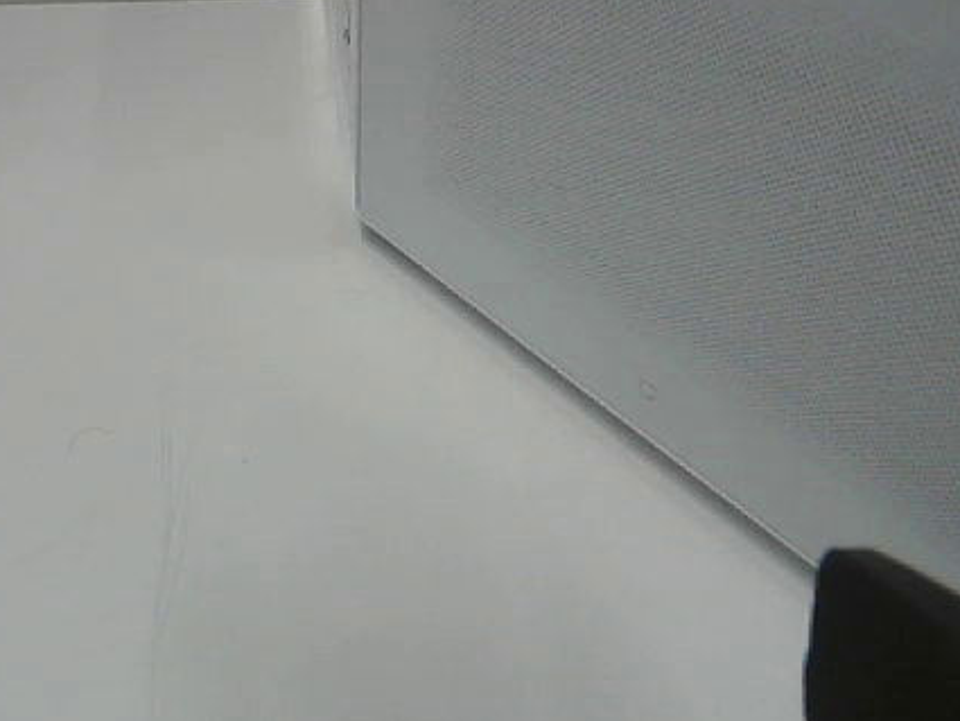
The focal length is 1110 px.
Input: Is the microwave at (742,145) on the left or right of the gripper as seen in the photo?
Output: Right
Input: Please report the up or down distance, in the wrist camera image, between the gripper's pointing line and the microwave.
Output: Up 16 mm
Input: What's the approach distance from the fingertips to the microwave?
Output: Approximately 251 mm
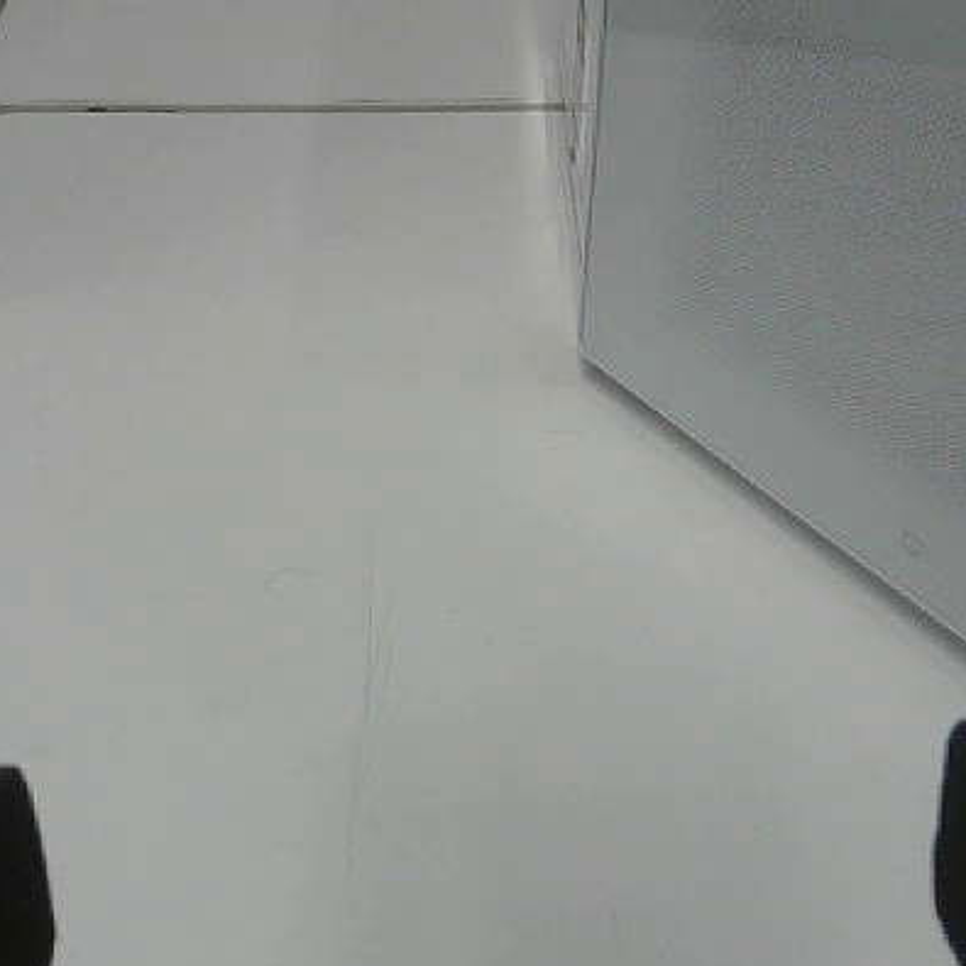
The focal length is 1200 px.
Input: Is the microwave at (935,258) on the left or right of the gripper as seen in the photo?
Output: Right
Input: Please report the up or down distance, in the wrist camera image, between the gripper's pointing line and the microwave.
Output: Up 19 mm
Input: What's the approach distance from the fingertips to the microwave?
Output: Approximately 277 mm
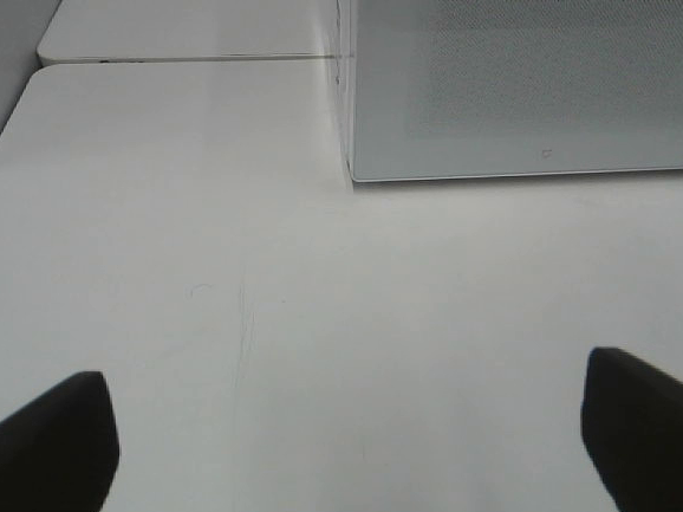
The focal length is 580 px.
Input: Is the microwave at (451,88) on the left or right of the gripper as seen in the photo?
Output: Right
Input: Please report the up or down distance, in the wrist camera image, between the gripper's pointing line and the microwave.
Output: Up 33 mm
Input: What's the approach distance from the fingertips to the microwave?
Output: Approximately 387 mm
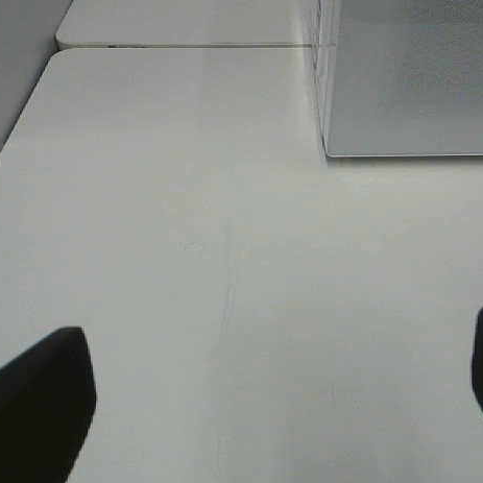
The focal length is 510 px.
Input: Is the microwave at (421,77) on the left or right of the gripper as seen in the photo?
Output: Right
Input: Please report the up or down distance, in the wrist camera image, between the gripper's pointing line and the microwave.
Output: Up 33 mm
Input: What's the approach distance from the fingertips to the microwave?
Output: Approximately 384 mm
